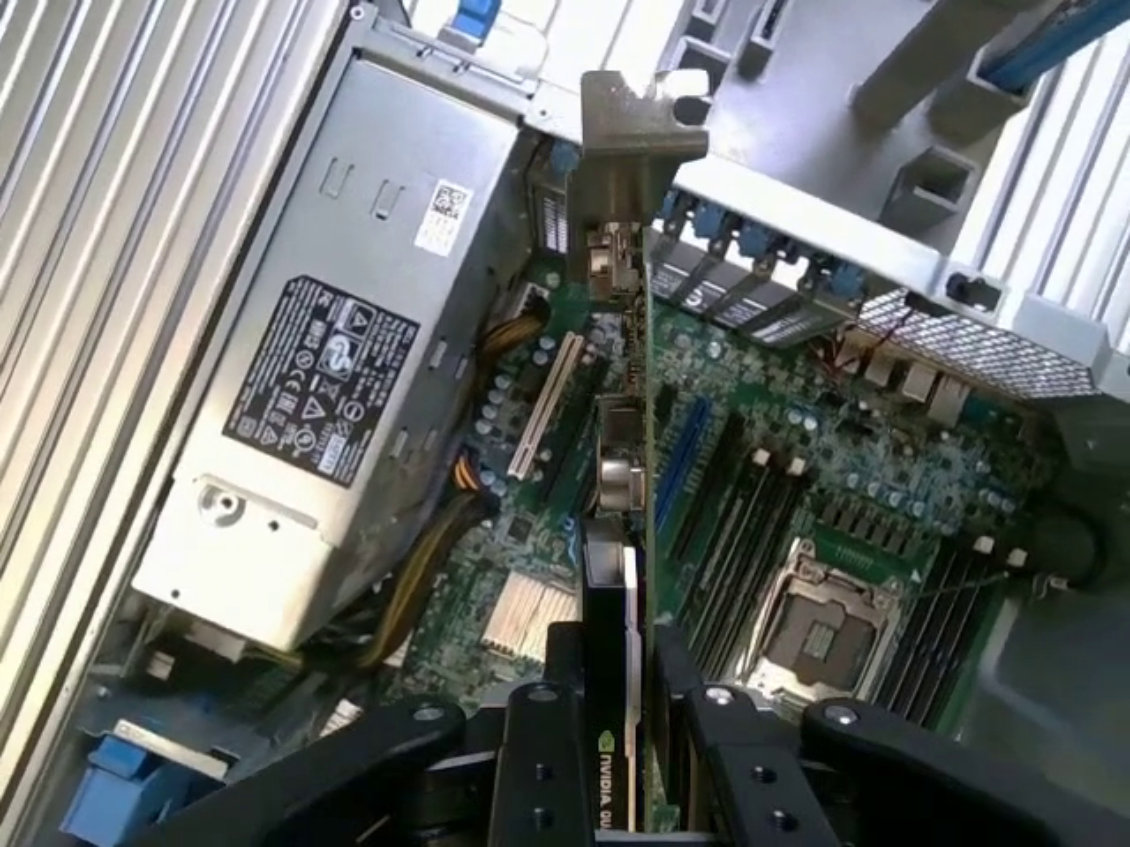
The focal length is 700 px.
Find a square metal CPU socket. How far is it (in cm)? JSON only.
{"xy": [825, 625], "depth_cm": 39.4}
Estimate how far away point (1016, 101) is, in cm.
37.9
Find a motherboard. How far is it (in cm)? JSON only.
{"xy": [844, 486], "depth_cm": 39.6}
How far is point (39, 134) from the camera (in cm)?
41.1
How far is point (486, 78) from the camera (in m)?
0.245
